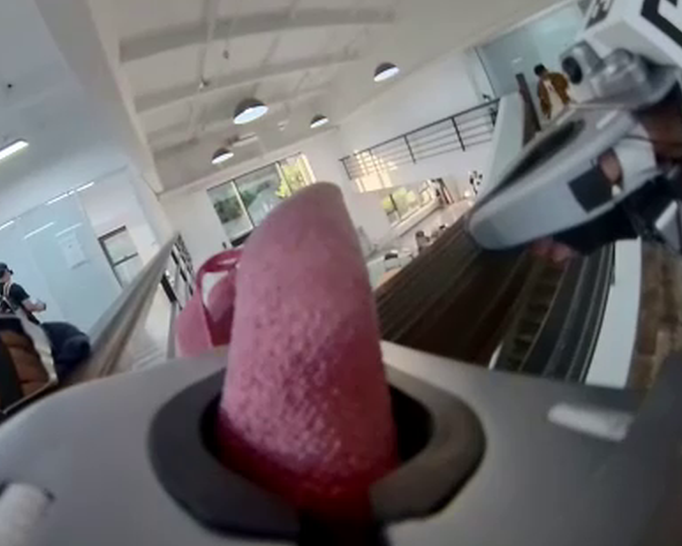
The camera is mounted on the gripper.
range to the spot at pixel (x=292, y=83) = 544.2cm
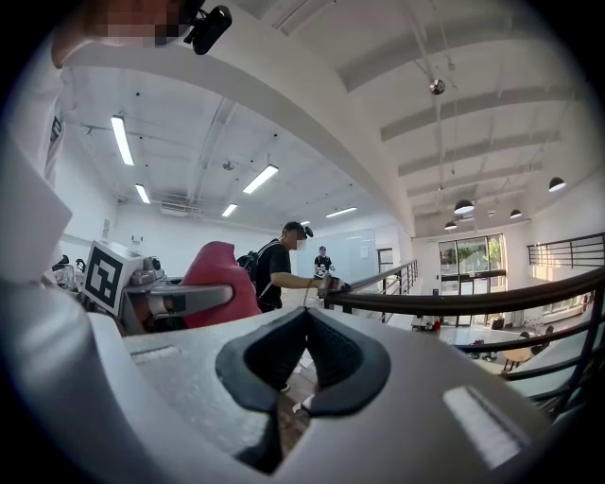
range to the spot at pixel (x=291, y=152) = 297.0cm
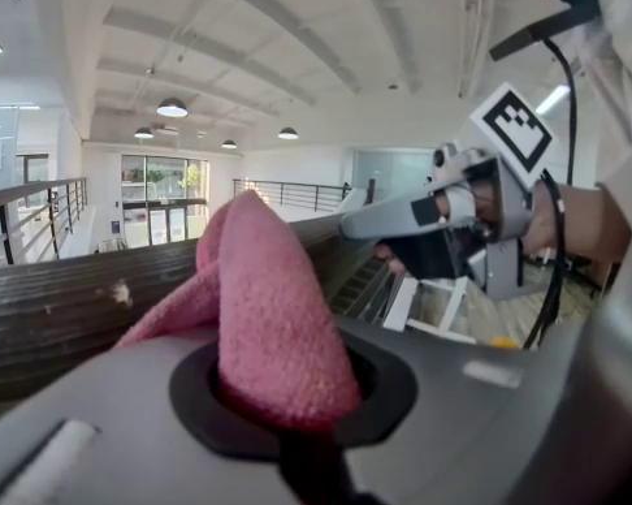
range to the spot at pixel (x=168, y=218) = 604.2cm
